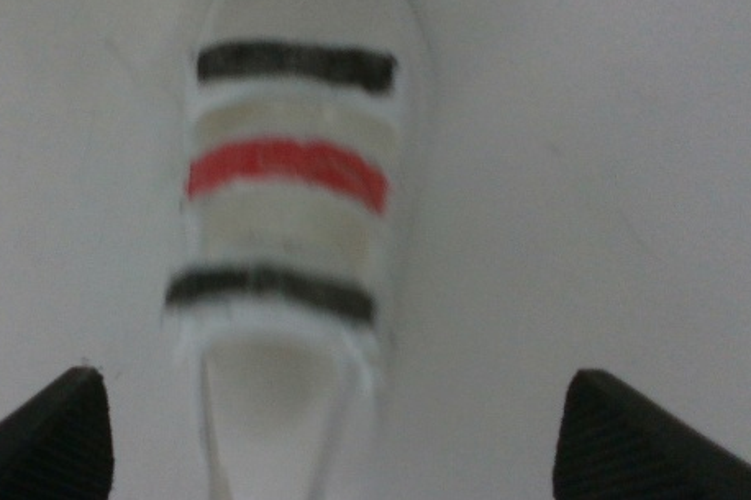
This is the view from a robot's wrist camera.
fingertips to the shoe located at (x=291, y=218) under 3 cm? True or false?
false

